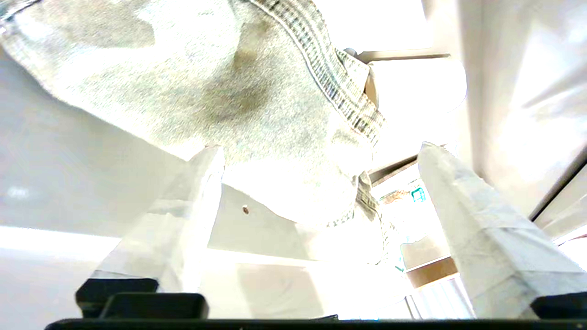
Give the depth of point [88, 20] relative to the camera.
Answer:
14.2 centimetres
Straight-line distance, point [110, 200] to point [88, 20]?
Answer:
9.7 centimetres
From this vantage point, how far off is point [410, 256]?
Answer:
76.4 centimetres
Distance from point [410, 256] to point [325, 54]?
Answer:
69.9 centimetres
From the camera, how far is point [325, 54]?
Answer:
20.0 centimetres
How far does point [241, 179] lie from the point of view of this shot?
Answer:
19.0 centimetres
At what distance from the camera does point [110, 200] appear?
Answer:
17.6 centimetres
